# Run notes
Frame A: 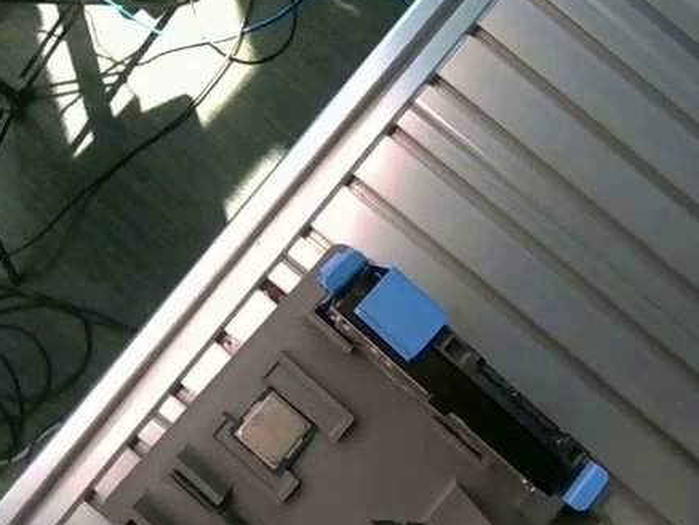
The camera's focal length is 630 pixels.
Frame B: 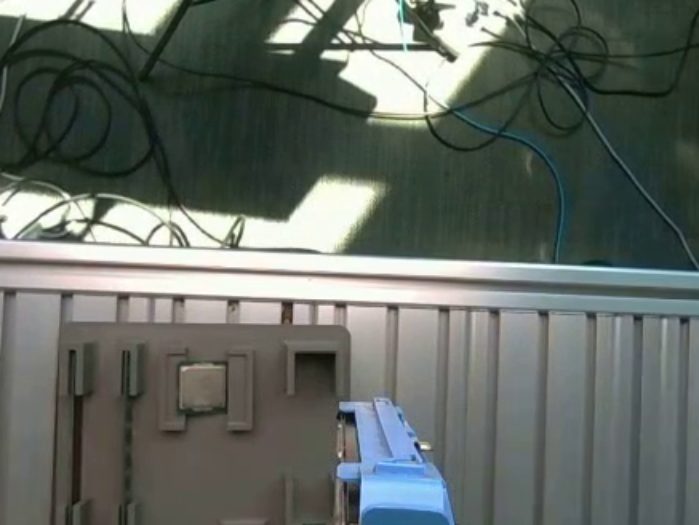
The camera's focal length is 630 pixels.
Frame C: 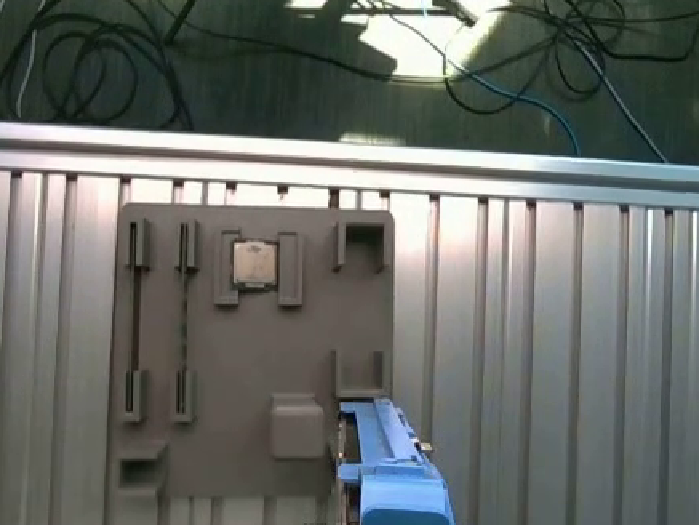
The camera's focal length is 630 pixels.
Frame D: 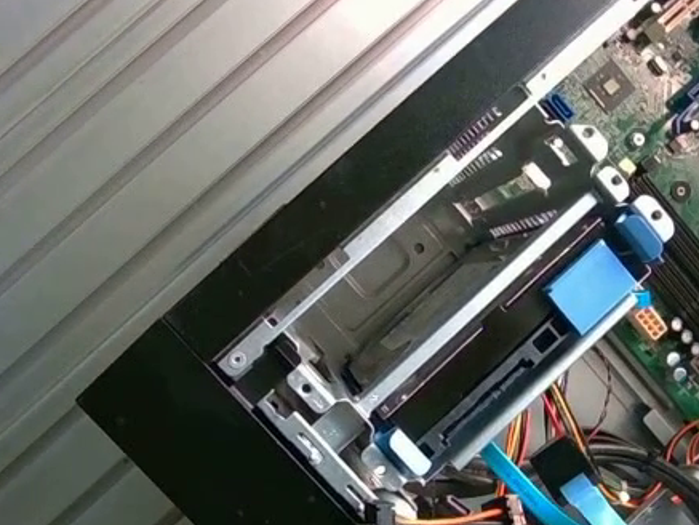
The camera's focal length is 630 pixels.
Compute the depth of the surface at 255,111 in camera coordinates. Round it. Its depth is about 36 centimeters.
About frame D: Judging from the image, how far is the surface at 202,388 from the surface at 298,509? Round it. About 5 centimeters, straight-line.
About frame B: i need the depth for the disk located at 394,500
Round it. 12 centimeters from the camera.
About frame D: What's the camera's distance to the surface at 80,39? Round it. That's 35 centimeters.
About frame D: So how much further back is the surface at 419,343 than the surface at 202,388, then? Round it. Something like 3 centimeters.
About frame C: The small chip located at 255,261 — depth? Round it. Approximately 47 centimeters.
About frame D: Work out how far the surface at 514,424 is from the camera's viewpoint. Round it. 29 centimeters or so.
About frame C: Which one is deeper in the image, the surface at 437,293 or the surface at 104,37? The surface at 104,37 is further away.
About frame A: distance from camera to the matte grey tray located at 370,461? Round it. Close to 36 centimeters.
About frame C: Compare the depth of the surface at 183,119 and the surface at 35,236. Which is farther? The surface at 183,119, I'd say.
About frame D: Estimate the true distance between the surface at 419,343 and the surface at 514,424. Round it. I'd say 11 centimeters.
